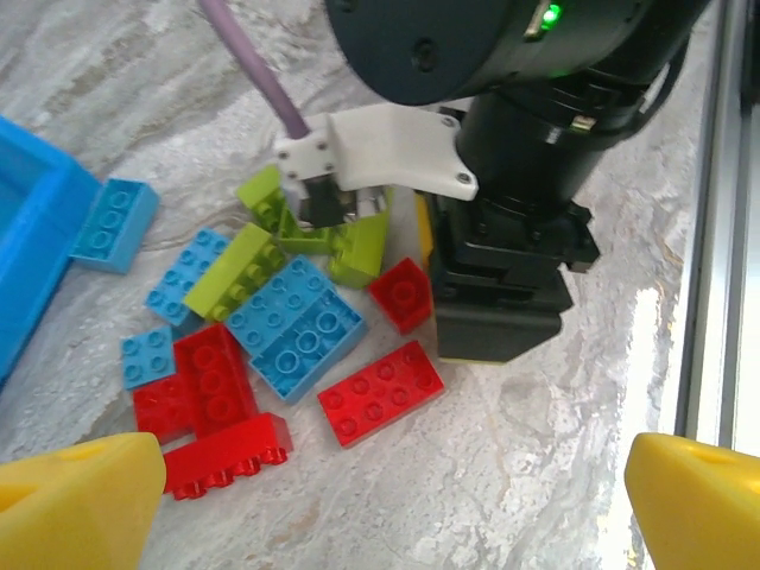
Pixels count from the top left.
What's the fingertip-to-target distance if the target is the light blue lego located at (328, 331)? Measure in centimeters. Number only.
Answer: 17.8
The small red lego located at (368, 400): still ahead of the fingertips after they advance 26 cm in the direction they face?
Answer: Nope.
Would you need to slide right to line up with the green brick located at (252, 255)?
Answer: Nope.
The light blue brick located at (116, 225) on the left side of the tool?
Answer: Yep.
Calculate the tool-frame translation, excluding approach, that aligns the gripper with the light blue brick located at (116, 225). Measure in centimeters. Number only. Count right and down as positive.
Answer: -18.7, 2.7
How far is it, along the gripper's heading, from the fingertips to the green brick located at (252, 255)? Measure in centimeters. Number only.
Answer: 19.3
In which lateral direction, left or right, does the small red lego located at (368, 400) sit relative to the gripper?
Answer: left
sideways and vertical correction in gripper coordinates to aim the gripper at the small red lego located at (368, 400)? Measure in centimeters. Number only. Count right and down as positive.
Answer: -1.2, 9.3
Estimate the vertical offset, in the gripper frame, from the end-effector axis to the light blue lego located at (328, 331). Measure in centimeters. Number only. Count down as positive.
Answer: 6.7
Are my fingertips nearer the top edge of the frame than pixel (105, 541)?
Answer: Yep.
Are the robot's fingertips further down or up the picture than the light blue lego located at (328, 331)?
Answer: Down.
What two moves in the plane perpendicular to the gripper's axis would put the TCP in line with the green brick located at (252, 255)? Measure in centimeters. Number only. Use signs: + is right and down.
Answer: -8.5, 3.4
